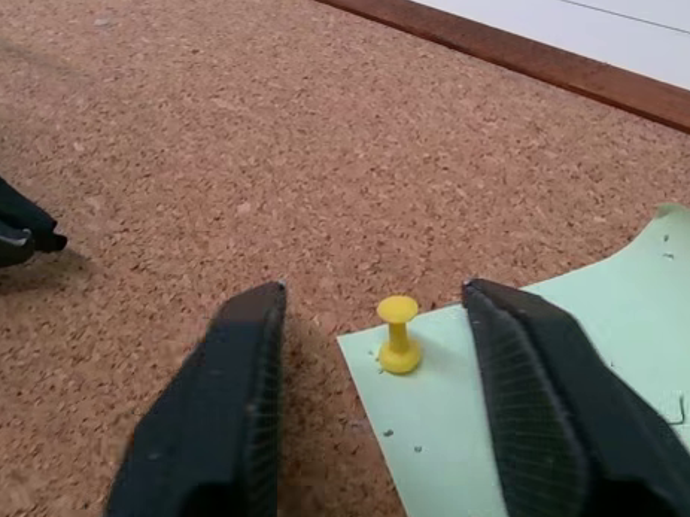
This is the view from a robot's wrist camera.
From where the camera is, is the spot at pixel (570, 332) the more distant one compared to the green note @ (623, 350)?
No
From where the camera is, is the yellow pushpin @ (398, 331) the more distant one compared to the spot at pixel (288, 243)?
No
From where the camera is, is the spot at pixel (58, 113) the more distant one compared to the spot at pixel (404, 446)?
Yes
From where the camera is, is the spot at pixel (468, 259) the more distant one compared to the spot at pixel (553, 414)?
Yes
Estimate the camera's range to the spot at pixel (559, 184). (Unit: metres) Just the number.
0.138
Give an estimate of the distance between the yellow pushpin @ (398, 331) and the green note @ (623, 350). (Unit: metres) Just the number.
0.041
